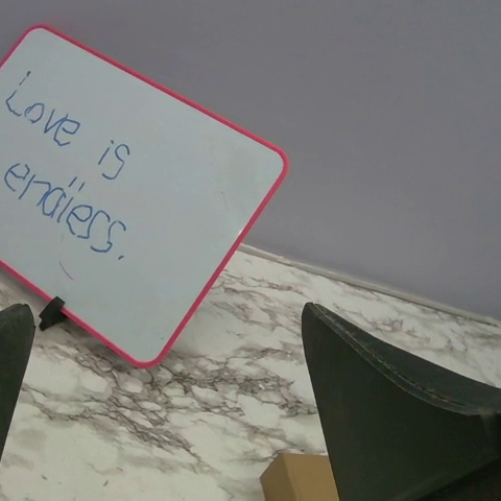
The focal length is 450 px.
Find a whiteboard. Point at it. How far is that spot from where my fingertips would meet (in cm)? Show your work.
Where the fingertips would meet: at (165, 313), depth ≈ 14.9 cm
Whiteboard: at (104, 187), depth ≈ 55.0 cm
Forward = object depth − fingertip depth = 55.0 − 14.9 = 40.1 cm
Right of the fingertips ≈ -9.4 cm
Down from the fingertips ≈ -10.2 cm
Straight-line distance = √(forward² + right² + down²) = √(40.1² + (-9.4)² + (-10.2)²) = 42.4 cm
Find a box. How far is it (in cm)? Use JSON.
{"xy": [295, 479], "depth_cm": 42.1}
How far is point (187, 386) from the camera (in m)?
0.53
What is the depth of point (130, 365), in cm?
52.7
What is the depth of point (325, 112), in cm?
71.1
